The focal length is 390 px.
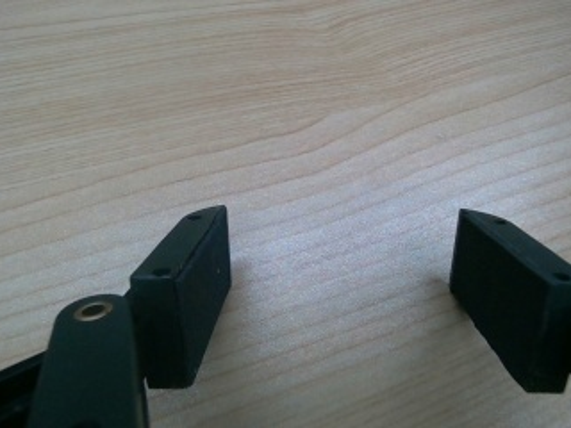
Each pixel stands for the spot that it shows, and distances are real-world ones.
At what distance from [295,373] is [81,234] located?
7.5 centimetres

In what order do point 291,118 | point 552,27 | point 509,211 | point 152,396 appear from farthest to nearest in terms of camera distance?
point 552,27 → point 291,118 → point 509,211 → point 152,396

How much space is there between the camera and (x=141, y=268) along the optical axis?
6.9 cm

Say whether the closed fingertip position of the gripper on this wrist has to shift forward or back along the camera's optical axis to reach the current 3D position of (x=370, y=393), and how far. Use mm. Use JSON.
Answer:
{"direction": "back", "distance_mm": 18}

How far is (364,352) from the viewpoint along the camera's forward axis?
0.100 meters

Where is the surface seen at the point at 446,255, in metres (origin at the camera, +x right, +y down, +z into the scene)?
(0.048, 0.012, 0.112)

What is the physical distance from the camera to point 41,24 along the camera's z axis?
16.8cm

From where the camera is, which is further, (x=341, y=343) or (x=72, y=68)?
(x=72, y=68)

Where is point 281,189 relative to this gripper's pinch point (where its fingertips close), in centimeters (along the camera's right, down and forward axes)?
(-1.7, -1.5, 1.2)

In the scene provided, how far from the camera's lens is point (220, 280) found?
89 mm

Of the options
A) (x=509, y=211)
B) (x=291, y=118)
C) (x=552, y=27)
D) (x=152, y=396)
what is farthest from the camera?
(x=552, y=27)

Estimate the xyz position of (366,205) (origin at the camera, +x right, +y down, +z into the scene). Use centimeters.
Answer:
(2.6, -0.3, 12.1)

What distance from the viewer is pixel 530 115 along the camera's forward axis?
0.137 m

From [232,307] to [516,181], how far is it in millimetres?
99

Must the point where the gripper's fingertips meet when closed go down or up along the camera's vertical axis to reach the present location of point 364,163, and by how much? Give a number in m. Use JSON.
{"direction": "up", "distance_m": 0.025}

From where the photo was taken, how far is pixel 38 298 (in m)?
0.110

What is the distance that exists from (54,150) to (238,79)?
6.9cm

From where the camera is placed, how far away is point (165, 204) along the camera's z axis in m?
0.123

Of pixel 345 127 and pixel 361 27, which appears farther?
pixel 361 27

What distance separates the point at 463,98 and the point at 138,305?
0.433 ft

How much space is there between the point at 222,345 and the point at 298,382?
22 mm

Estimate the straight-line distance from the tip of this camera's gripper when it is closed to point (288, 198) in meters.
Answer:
0.022

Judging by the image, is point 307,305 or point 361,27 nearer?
point 307,305

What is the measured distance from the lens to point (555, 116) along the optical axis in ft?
0.446

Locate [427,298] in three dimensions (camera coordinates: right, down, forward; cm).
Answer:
(4.0, 2.4, 10.6)

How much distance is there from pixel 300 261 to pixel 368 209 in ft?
0.090

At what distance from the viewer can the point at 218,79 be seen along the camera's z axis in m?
0.149
